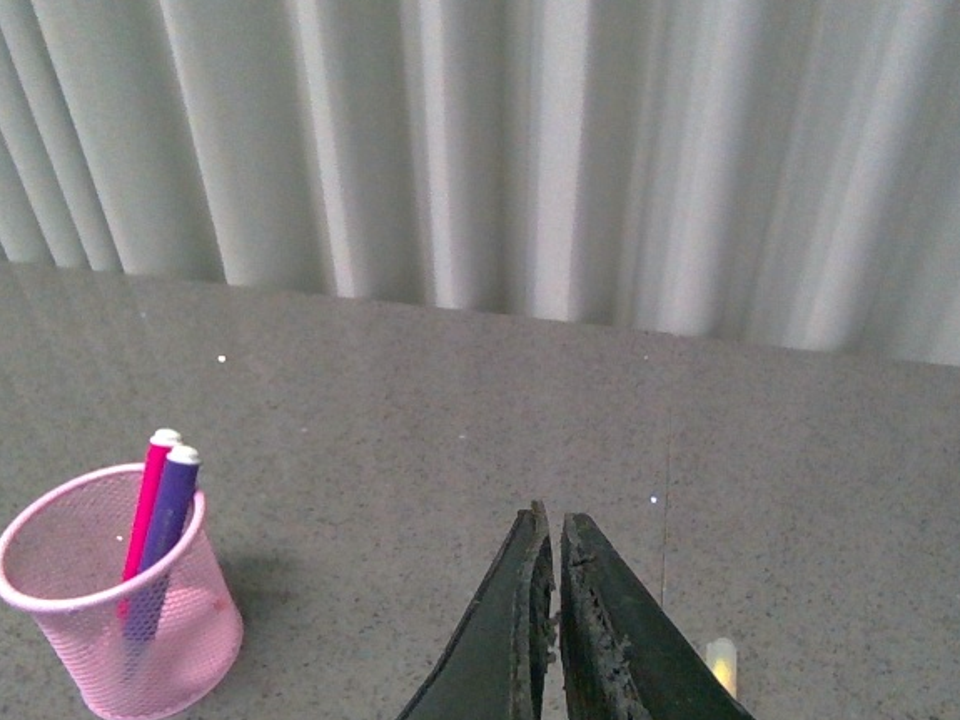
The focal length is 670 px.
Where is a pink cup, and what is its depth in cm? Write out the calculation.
Location: (60, 553)
Endpoints: (57, 488), (213, 686)
Span in pixels = sqrt((213 - 57)^2 + (686 - 488)^2) = 252 px
Real span: about 12.2 cm
Distance = focal length * real span / span in pixels = 670 * 12.2 / 252 = 32.4 cm
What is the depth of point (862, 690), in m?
0.328
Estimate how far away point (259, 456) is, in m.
0.487
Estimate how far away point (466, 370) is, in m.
0.593
